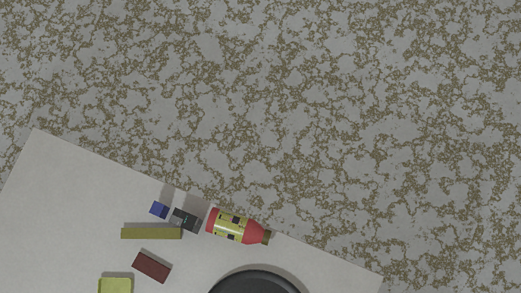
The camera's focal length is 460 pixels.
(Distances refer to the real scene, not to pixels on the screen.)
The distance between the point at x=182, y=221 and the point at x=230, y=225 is 9 cm.
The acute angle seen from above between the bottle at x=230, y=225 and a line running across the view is 17 degrees.
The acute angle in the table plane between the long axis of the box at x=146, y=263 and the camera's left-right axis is 28 degrees.
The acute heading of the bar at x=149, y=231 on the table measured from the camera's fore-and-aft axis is 89 degrees.
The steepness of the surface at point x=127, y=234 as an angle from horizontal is 0 degrees.
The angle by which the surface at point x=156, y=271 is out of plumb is 90 degrees.
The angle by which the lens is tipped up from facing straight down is 14 degrees.
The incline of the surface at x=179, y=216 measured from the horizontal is 0 degrees.
